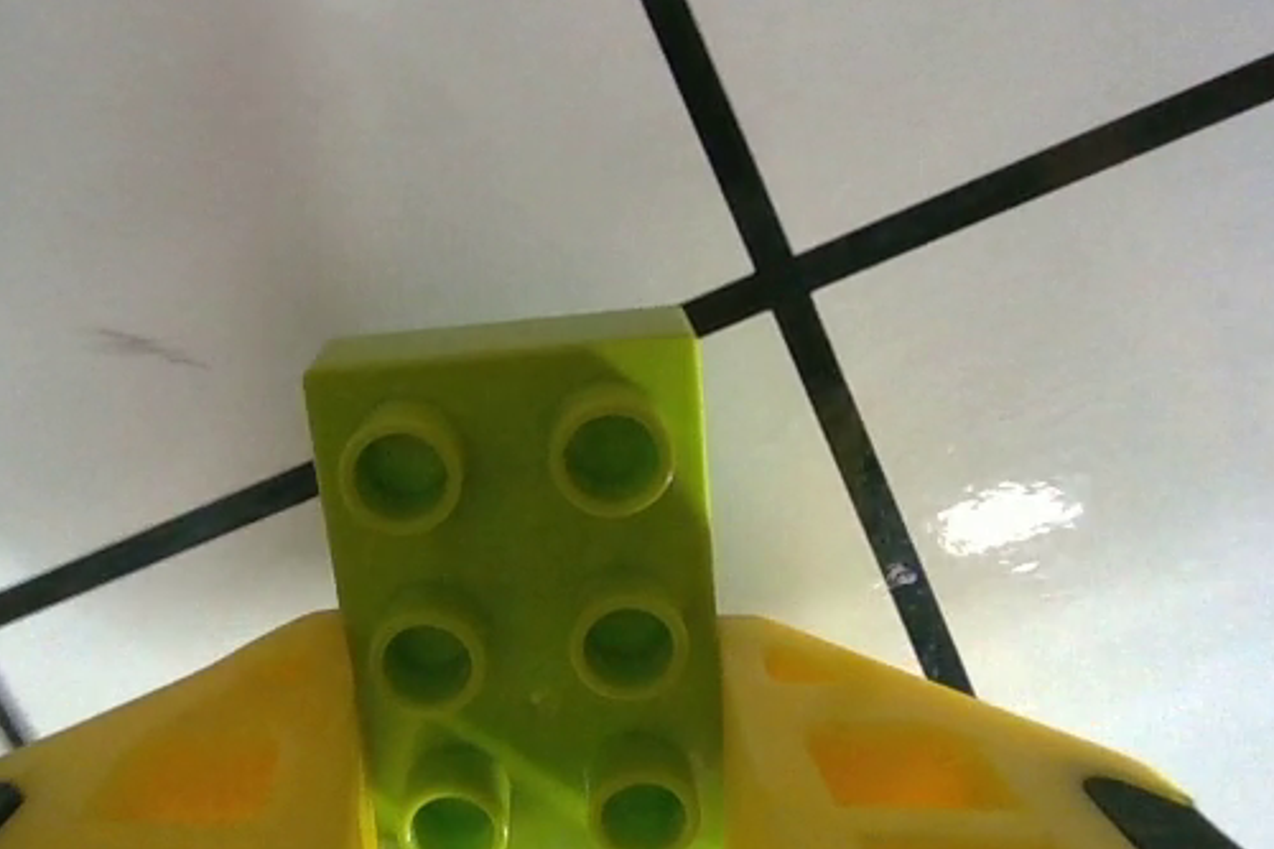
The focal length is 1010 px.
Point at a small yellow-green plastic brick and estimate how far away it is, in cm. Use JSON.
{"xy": [510, 470], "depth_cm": 7.8}
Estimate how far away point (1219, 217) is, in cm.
9.1
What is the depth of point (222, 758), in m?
0.07
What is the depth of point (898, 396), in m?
0.10
